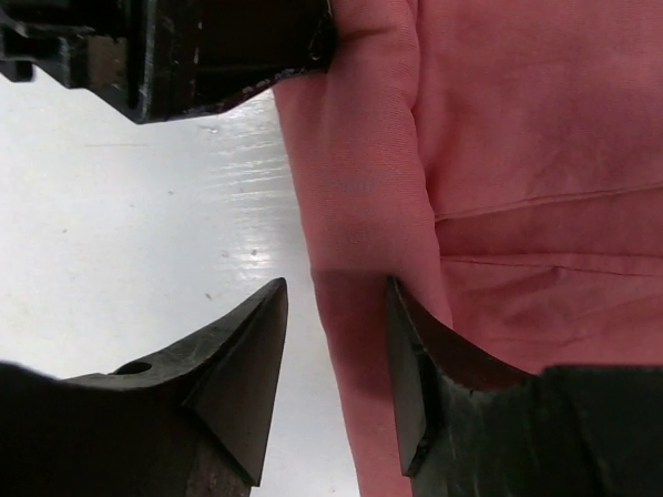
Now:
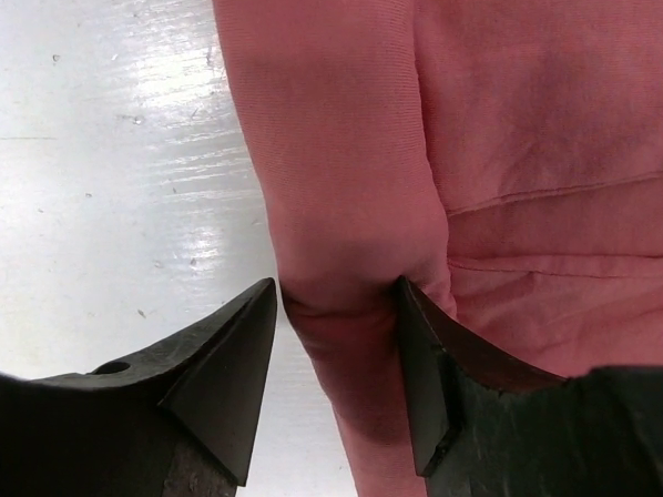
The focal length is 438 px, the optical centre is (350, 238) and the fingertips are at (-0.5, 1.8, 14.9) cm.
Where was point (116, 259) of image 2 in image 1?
[190, 248]
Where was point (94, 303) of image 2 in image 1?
[170, 286]
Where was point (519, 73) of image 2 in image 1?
[545, 88]
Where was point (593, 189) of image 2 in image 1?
[616, 193]
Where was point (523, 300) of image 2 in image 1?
[549, 294]
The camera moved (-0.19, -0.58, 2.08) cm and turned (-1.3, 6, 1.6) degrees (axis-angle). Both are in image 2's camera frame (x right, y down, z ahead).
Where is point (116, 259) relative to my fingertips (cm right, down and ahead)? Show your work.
Same point in image 1: (190, 248)
Lens distortion: small
Corrected for the turn = (190, 248) rotated by (1.3, -6, -1.6) degrees = (136, 244)
Parallax in x = 136 − 116 = 20 px
Pixels from centre = 136 − 350 = -214 px
Depth = (focal length × move right − pixels from centre × move ahead) ÷ parallax = (438 × (-0.19) − (-214) × 2.08) ÷ 20 = (-83.22 − (-445.12)) ÷ 20 = 361.9 ÷ 20 = 18.1 cm
Right of the camera = (x − centre x) × depth ÷ focal length = (116 − 350) × 18.1 ÷ 438 = -9.7 cm
Down from the camera = (y − centre y) × depth ÷ focal length = (259 − 238) × 18.1 ÷ 438 = 0.9 cm
Offset = (right, down, depth) − fingertips = (-9.7, 0.9, 18.1) − (-0.5, 1.8, 14.9) = (-9.2, -0.9, 3.2) cm
Between the fingers? no
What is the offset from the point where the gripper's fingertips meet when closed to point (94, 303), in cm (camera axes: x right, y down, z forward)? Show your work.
Same point in image 1: (170, 286)
Lens distortion: small
Corrected for the turn = (170, 286) rotated by (1.3, -6, -1.6) degrees = (116, 284)
Parallax in x = 116 − 94 = 22 px
Pixels from centre = 116 − 350 = -234 px
Depth = (focal length × move right − pixels from centre × move ahead) ÷ parallax = (438 × (-0.19) − (-234) × 2.08) ÷ 22 = (-83.22 − (-486.72)) ÷ 22 = 403.5 ÷ 22 = 18.3 cm
Right of the camera ≈ -10.8 cm
Down from the camera ≈ 2.8 cm
Offset = (right, down, depth) − fingertips = (-10.8, 2.8, 18.3) − (-0.5, 1.8, 14.9) = (-10.3, 1.0, 3.4) cm
Between the fingers? no
